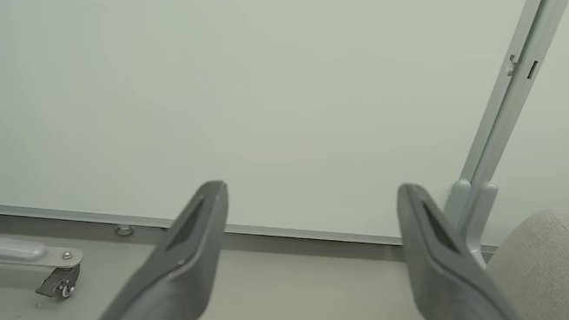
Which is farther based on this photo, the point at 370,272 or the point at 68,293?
the point at 370,272

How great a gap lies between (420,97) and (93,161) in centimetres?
61.3

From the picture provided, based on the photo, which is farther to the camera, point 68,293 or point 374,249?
point 374,249

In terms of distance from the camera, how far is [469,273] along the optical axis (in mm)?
74

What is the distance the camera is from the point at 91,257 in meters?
0.839

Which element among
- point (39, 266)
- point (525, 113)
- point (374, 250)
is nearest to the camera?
point (39, 266)

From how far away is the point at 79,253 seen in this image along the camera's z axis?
0.735 meters

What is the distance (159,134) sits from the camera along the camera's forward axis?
776 millimetres

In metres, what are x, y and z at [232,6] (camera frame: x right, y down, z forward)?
(-0.082, -0.245, 0.693)

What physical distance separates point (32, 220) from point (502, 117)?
0.987 metres

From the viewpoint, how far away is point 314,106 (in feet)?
2.561

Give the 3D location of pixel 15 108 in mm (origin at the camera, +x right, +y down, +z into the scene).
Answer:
(-453, -87, 730)

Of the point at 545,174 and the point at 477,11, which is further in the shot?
the point at 545,174

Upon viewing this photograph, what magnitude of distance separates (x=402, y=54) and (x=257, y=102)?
27.1 cm

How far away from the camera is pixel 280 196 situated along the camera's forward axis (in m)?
0.857

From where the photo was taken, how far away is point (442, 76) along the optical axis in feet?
2.561

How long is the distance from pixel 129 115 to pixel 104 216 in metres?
0.221

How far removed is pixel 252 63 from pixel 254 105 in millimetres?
76

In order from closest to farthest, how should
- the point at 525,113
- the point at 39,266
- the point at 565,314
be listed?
the point at 565,314 < the point at 39,266 < the point at 525,113

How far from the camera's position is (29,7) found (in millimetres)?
664

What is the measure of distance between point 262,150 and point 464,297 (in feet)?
2.435

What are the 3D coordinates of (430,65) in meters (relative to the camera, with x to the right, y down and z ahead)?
(0.266, -0.171, 0.769)

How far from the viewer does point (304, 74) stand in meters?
0.754
